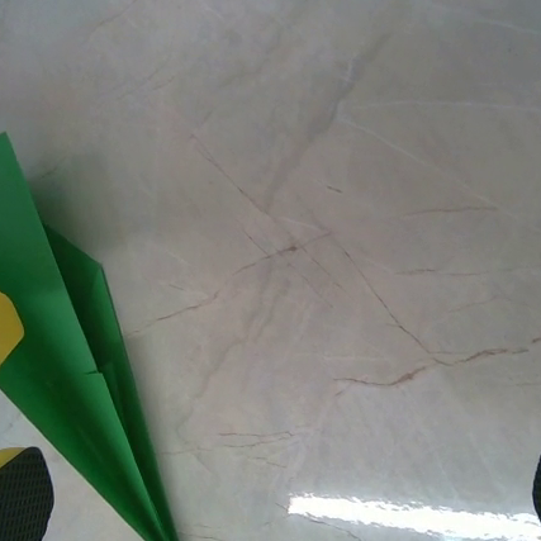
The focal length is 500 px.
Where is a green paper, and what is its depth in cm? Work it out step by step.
Position in the image: (66, 376)
Edge pixels: (16, 403), (122, 341)
Apparent size = √((122 − 16)² + (403 − 341)²) = 123 px
Actual size ≈ 4.8 cm
Distance from the camera = focal length × actual size / apparent size = 500 × 4.8 / 123 = 19.5 cm
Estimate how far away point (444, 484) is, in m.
0.14
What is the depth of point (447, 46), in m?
0.14
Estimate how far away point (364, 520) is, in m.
0.16
